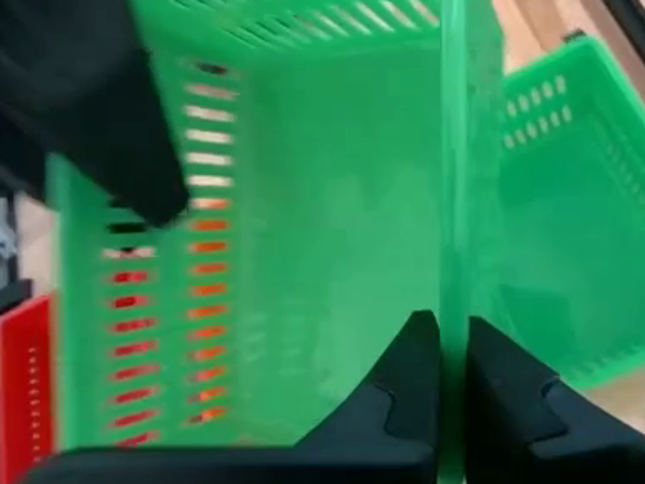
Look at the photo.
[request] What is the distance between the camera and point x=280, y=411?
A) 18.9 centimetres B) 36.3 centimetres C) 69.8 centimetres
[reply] A
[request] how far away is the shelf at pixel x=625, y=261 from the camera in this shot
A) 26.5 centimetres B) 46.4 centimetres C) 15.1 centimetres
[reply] A
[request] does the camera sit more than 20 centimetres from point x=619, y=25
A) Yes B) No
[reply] A
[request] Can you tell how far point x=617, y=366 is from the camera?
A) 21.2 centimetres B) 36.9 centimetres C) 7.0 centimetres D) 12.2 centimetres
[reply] A
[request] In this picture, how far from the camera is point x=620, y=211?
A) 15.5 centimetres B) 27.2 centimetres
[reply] B
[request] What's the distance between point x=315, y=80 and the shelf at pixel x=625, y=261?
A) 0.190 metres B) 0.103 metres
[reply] A
